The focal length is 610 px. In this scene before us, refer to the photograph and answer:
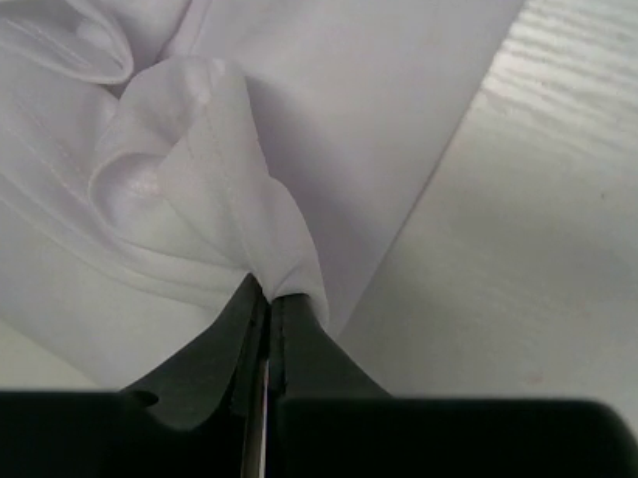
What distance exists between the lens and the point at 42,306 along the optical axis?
25.5 centimetres

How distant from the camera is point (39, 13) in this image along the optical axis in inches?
6.99

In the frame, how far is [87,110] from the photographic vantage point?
0.598ft

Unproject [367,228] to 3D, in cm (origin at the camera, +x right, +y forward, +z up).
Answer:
(1.7, 22.0, 0.4)

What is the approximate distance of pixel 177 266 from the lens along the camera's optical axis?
15.9 centimetres

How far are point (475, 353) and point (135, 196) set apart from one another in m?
0.132

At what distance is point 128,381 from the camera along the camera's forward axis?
253 millimetres

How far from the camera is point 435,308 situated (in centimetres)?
22.0

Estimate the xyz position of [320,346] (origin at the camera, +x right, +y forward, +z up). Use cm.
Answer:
(0.0, 9.8, -1.7)

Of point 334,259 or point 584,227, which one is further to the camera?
point 334,259

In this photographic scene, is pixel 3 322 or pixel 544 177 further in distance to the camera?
pixel 3 322

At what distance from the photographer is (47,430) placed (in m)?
0.032

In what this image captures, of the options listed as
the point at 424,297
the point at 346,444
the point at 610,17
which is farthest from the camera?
the point at 424,297

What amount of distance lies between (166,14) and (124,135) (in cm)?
7.7

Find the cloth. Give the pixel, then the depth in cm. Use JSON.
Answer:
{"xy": [193, 151], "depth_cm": 15.0}

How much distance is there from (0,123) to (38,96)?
0.014 m

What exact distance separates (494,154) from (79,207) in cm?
13.3

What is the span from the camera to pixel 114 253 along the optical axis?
16.8cm
